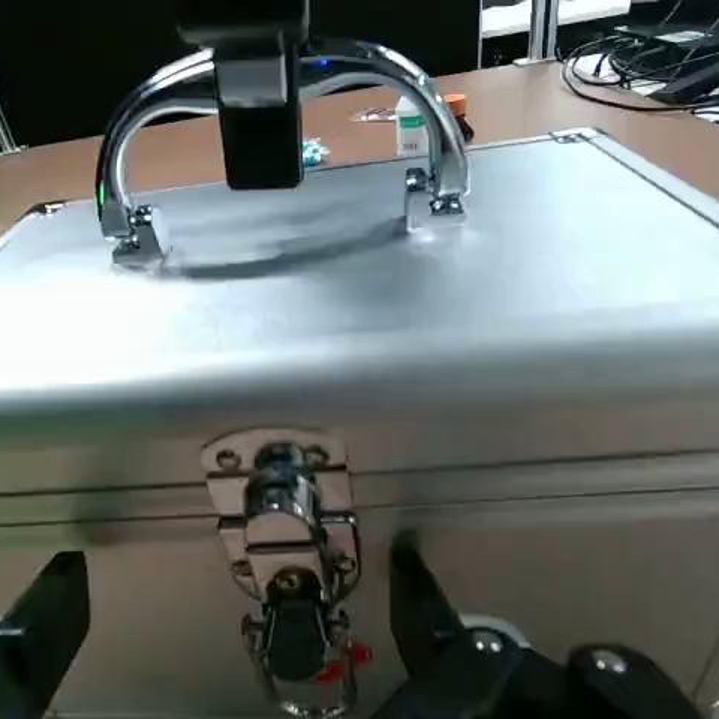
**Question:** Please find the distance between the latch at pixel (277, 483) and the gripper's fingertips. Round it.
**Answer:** about 4cm

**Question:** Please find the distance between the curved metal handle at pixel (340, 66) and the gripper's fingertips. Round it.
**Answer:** about 13cm

